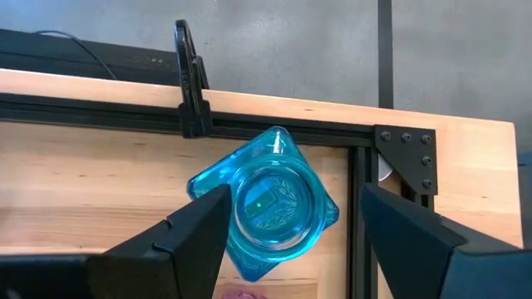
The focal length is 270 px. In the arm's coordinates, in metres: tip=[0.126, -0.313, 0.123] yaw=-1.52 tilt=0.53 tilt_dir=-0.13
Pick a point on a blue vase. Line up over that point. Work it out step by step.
Blue vase: at (285, 208)
Spot straight below the gripper: (288, 195)
Gap right in the image ≈ -0.001 m
Gap up in the image ≈ -0.006 m
Image right, in the arm's axes = (cos(yaw), sin(yaw)) = (cos(-1.52), sin(-1.52)) = (0.051, -0.999)
Image up, in the arm's axes = (-sin(yaw), cos(yaw)) = (0.999, 0.051)
Move = gap right * image right + gap up * image up = -0.001 * (0.051, -0.999) + (-0.006) * (0.999, 0.051) = (-0.006, 0.001) m
Goal = tip + move = (0.126, -0.313) + (-0.006, 0.001) = (0.120, -0.312) m
Length of the move = sqrt((-0.006)^2 + 0.001^2) = 0.006 m
Already lined up (within 0.02 m)? 0.006 < 0.02, so yes
